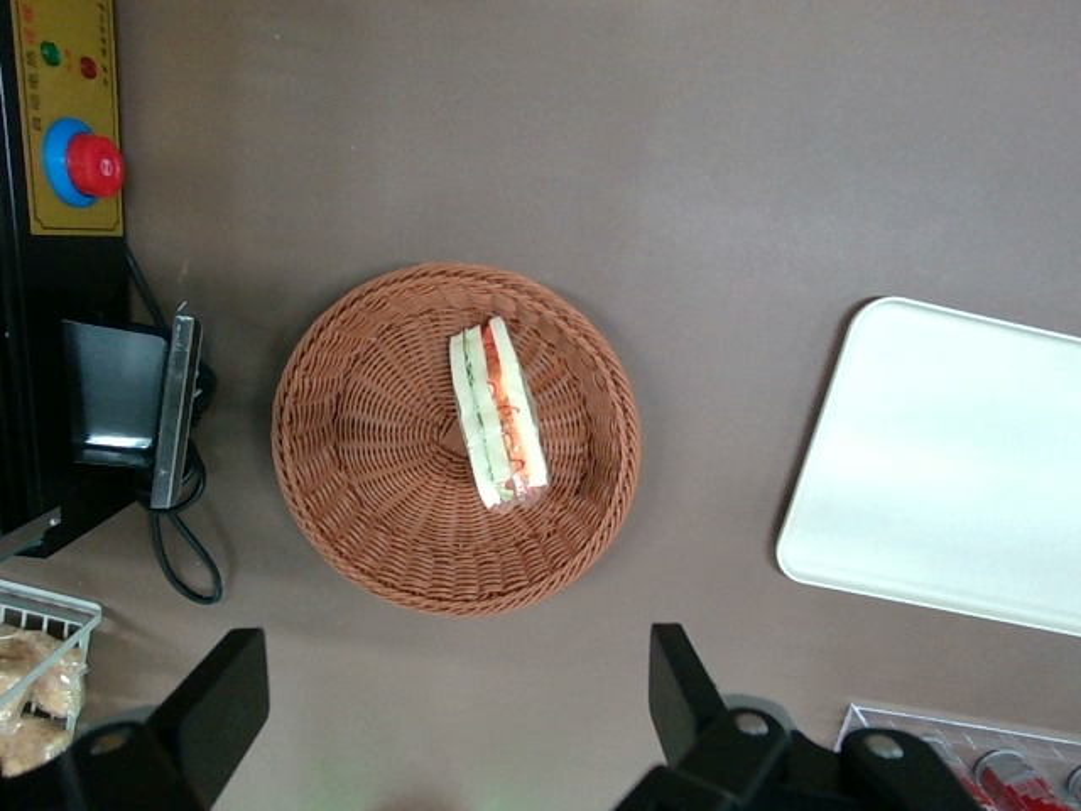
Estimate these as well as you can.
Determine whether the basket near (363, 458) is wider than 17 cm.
yes

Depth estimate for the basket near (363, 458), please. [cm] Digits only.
57.0

